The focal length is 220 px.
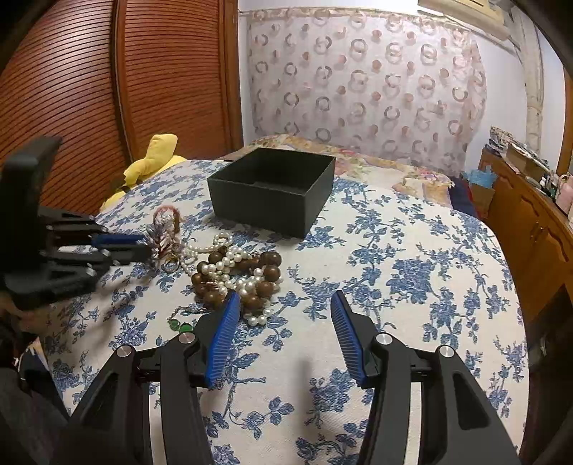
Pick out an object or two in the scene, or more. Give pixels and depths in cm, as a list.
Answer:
- bed (412, 250): 22.7 cm

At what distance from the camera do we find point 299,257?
8.92 inches

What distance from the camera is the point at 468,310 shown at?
15.7 centimetres

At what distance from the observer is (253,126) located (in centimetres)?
219.4

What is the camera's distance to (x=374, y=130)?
1.736m

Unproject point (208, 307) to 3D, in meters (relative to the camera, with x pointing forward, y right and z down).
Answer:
(0.180, -0.067, 0.057)

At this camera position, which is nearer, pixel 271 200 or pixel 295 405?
pixel 295 405

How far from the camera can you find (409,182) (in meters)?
1.024

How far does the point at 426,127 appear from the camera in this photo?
4.868 feet

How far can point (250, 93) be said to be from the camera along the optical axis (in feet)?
6.384

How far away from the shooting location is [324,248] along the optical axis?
23.5 cm

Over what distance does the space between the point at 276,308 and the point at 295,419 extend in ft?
0.310

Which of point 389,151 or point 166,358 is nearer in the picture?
point 166,358

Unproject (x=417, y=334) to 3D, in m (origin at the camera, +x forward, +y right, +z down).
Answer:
(0.150, 0.112, 0.079)

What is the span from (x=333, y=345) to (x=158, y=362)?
12.6cm

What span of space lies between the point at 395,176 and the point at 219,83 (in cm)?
118.4

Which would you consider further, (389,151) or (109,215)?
(389,151)

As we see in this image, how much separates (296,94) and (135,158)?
1.680 m
